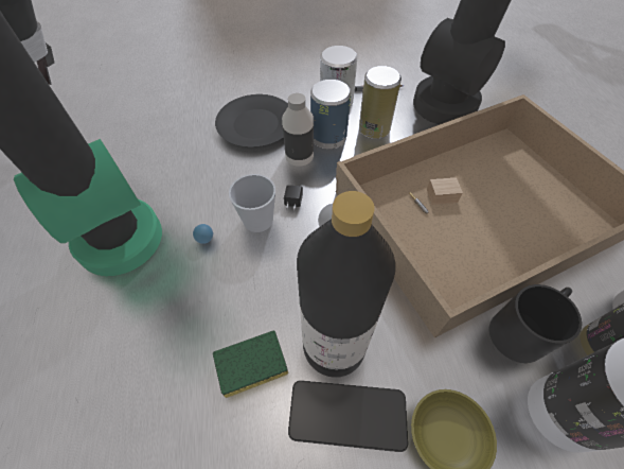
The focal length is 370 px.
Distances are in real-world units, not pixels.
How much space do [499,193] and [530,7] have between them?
2.381ft

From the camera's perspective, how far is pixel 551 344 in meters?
0.446

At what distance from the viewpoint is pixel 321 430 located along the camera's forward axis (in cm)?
45.8

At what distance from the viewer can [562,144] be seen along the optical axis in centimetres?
67.6

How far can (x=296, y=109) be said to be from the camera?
627 mm

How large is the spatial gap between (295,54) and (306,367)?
76.1 centimetres

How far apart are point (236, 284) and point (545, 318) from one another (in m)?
0.443

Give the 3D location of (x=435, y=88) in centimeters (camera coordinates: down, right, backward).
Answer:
(-29.5, 25.0, -76.2)

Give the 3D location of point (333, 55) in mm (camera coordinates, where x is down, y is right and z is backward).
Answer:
(-350, 41, -734)

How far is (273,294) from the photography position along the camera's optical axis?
0.569 m

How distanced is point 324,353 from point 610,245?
1.665ft

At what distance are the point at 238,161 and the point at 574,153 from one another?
60.4cm

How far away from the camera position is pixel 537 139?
71.6 centimetres

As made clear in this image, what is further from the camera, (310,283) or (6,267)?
(6,267)

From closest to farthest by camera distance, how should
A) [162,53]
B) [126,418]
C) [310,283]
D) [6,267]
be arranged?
[310,283]
[126,418]
[6,267]
[162,53]

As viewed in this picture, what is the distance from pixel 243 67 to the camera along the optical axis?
2.971ft

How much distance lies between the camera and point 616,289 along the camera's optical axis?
57.2cm

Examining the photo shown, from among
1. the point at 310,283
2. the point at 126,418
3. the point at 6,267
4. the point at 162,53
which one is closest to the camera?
the point at 310,283

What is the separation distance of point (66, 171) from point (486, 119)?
69.3 centimetres

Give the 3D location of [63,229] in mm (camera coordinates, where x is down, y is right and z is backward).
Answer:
(-6, -325, -481)

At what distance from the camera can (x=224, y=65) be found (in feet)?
2.990
